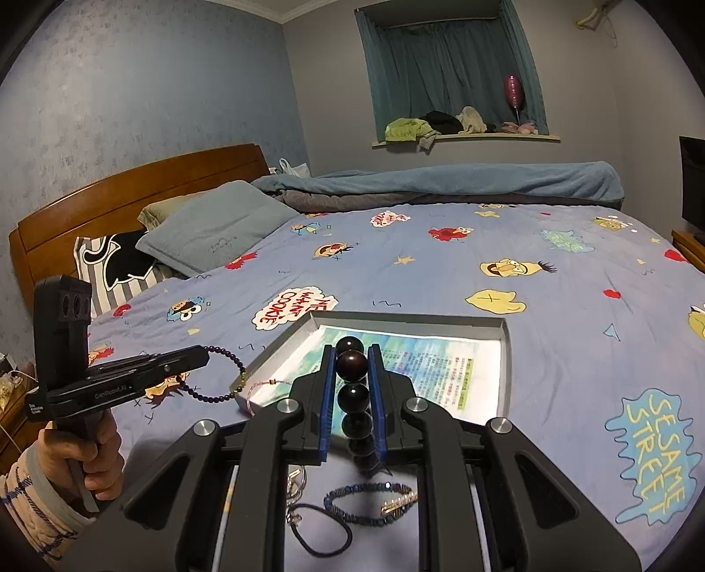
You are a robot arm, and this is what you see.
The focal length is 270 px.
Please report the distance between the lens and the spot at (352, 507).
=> The z-distance from the camera to the spot at (352, 507) is 0.168 metres.
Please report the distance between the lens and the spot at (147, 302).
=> The z-distance from the camera to the spot at (147, 302) is 0.676 metres.
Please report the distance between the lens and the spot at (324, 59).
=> The z-distance from the camera to the spot at (324, 59) is 1.824 metres.
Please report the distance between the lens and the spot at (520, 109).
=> The z-distance from the camera to the spot at (520, 109) is 1.784 metres.
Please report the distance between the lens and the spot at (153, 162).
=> The z-distance from the camera to the spot at (153, 162) is 1.035 metres.
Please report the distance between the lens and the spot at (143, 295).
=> The z-distance from the camera to the spot at (143, 295) is 0.730 metres.
